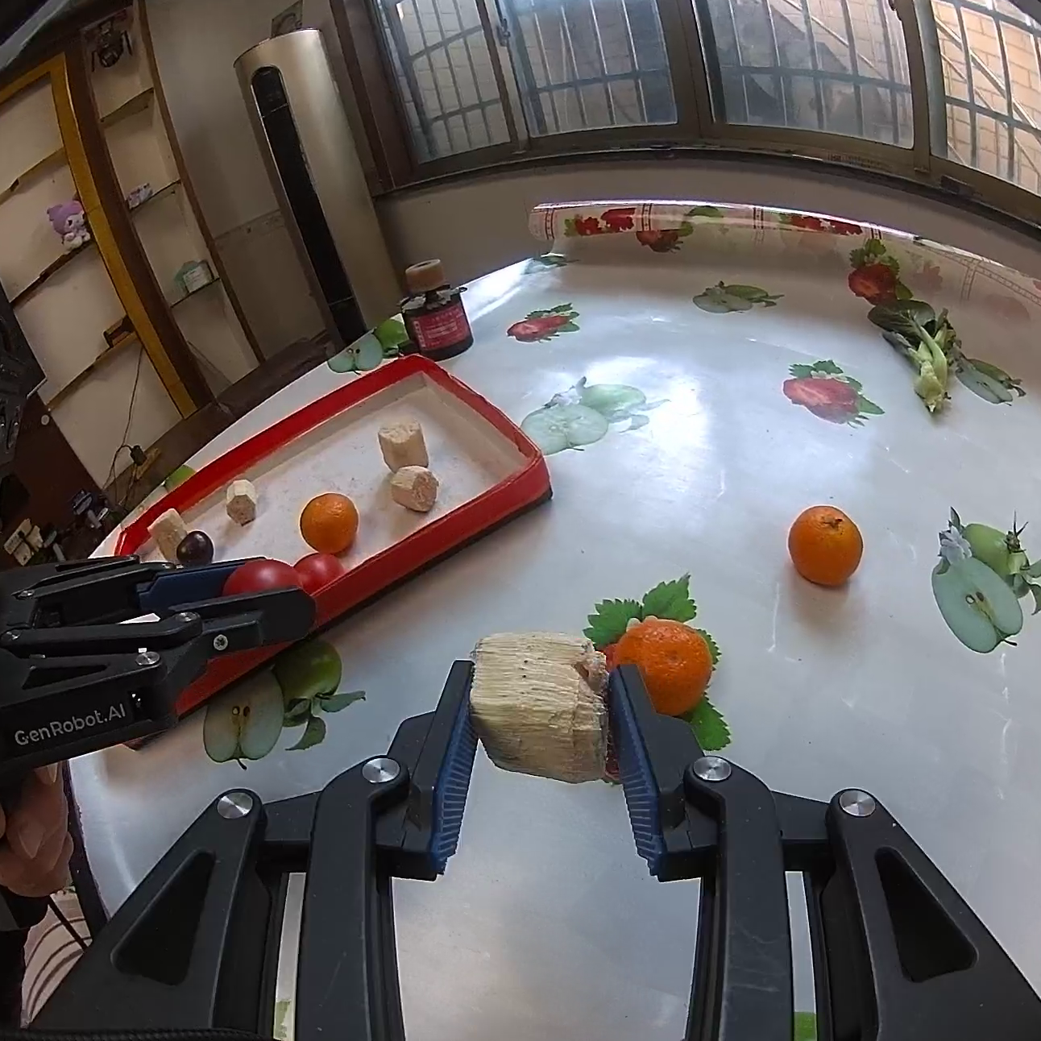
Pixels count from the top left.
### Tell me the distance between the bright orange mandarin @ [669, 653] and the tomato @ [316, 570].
17.2 centimetres

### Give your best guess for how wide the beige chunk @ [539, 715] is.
2.9 centimetres

